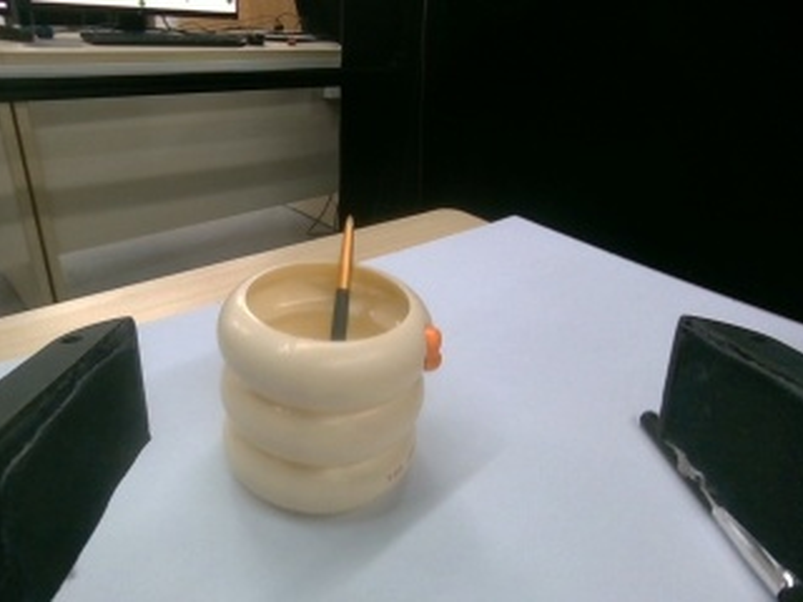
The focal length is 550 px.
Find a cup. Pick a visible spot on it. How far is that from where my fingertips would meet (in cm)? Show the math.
Where the fingertips would meet: at (392, 337), depth ≈ 11.4 cm
Cup: at (322, 390), depth ≈ 22.5 cm
Forward = object depth - fingertip depth = 22.5 - 11.4 = 11.1 cm
Right of the fingertips ≈ -2.0 cm
Down from the fingertips ≈ 2.9 cm
Total distance = sqrt(forward^2 + right^2 + down^2) = sqrt(11.1^2 + (-2.0)^2 + 2.9^2) = 11.6 cm
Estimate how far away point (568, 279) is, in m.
0.523
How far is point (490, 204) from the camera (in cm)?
137.8
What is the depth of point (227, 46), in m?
1.582
